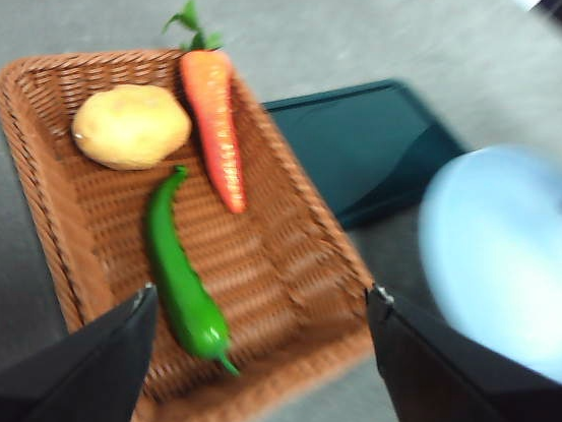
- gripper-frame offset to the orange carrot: 4.1 centimeters left, 0.2 centimeters up and 25.9 centimeters forward
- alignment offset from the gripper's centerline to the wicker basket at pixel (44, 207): 13.6 centimeters left and 2.9 centimeters down
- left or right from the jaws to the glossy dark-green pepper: Left
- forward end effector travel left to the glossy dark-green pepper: 16.4 centimeters
